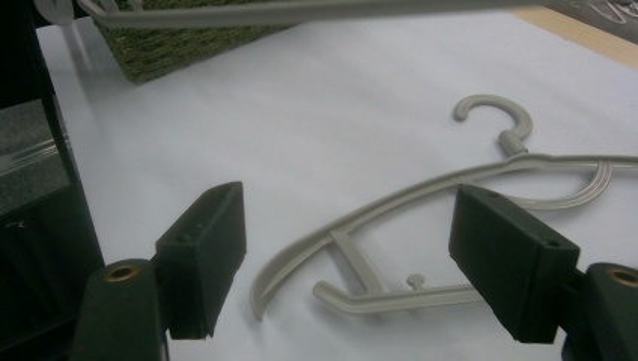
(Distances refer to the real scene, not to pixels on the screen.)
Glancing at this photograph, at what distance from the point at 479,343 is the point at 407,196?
102mm

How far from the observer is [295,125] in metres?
0.297

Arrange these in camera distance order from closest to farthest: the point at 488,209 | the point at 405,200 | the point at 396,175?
the point at 488,209 → the point at 405,200 → the point at 396,175

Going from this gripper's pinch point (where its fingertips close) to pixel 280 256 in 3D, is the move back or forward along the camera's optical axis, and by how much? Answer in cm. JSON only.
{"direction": "forward", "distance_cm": 8.9}

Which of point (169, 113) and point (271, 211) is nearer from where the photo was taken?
point (271, 211)

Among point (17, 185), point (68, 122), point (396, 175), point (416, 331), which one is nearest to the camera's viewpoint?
point (416, 331)

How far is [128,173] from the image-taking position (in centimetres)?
27.0

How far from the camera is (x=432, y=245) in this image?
22.3 cm

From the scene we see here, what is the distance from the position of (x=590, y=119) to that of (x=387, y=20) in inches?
9.49

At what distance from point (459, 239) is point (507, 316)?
0.084 ft

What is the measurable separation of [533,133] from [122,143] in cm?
36.2

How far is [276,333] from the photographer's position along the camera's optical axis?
0.635 feet

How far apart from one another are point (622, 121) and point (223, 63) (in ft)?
1.266

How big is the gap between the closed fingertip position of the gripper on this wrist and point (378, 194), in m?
0.143

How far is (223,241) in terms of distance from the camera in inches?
3.20

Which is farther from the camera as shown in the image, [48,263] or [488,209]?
[48,263]

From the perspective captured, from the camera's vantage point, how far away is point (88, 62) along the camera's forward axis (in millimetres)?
365

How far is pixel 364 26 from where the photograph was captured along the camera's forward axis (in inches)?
15.61

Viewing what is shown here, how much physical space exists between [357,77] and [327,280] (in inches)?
8.44

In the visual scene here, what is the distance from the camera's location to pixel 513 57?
1.145 feet

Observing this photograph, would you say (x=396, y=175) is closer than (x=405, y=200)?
No

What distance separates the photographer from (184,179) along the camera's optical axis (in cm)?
26.5

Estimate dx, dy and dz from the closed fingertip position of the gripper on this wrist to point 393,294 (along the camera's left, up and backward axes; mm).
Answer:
(-34, -59, -76)

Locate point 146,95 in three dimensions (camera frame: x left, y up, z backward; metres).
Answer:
(0.174, 0.086, -0.329)

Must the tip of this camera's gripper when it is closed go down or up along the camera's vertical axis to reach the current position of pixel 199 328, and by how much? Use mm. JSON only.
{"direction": "down", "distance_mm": 26}

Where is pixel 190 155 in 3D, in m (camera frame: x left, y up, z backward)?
(0.110, 0.021, -0.280)

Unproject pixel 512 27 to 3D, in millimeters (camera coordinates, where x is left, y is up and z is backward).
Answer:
(-230, 181, -386)
